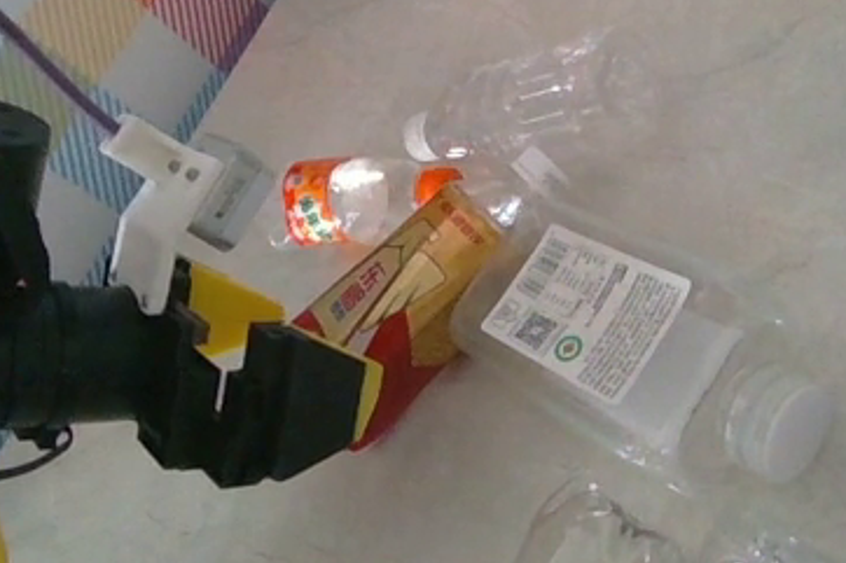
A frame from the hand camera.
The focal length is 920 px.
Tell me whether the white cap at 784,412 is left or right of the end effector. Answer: right
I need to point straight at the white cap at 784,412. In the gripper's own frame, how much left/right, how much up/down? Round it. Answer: 5 in to the right, 6 in down
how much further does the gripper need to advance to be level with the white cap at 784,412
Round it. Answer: 7 in
